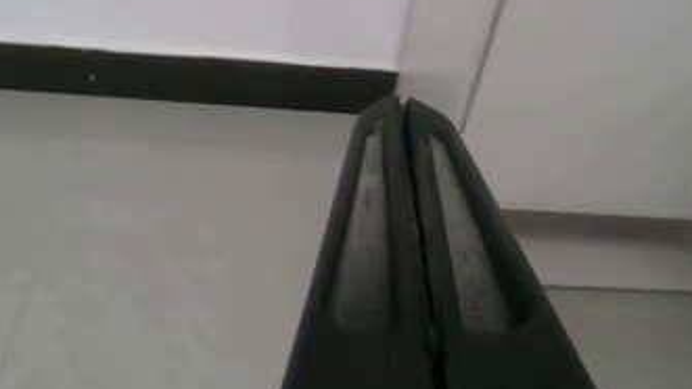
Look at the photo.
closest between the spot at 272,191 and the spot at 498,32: spot at 498,32
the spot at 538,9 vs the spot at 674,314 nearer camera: spot at 538,9
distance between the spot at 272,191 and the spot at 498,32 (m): 0.357
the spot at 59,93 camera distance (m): 0.779
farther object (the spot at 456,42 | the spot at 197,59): spot at 197,59
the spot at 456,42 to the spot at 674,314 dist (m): 0.400
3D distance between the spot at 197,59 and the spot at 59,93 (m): 0.168
